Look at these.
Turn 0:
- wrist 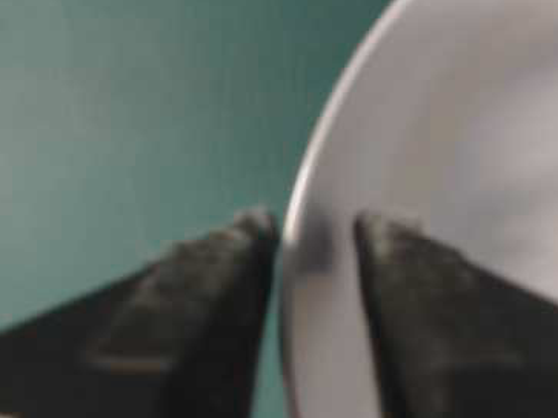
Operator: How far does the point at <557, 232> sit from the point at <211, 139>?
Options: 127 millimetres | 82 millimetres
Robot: 82 millimetres
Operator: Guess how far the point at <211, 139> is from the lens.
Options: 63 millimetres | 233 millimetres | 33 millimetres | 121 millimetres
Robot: 233 millimetres
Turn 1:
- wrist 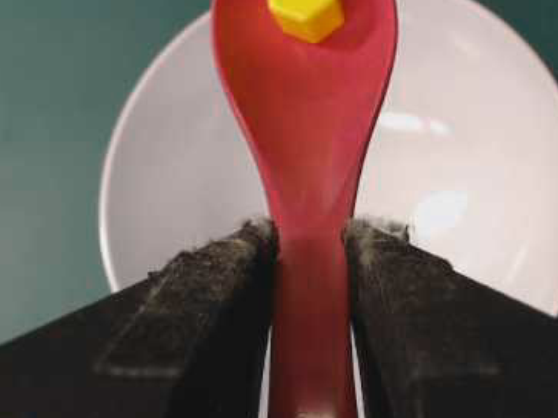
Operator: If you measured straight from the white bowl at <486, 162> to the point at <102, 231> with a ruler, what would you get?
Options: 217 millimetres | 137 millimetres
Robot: 137 millimetres
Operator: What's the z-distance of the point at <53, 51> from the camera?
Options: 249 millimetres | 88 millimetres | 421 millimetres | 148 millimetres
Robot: 421 millimetres
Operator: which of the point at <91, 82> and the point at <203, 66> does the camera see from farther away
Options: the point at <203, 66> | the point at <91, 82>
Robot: the point at <91, 82>
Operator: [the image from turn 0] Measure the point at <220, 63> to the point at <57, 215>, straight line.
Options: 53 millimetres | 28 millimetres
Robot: 53 millimetres
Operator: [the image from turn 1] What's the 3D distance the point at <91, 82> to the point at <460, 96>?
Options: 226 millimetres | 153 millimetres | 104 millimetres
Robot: 153 millimetres
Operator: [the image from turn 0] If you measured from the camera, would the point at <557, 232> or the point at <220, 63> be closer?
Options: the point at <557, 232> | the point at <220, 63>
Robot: the point at <557, 232>
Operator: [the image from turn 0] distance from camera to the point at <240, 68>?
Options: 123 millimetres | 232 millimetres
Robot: 232 millimetres
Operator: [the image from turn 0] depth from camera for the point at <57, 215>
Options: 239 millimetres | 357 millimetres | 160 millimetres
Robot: 239 millimetres
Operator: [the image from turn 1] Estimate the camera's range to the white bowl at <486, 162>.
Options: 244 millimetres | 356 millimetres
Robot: 356 millimetres
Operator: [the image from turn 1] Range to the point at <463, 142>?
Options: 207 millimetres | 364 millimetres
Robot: 364 millimetres
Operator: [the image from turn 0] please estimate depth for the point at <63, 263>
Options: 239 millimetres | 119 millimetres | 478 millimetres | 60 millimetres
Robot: 239 millimetres
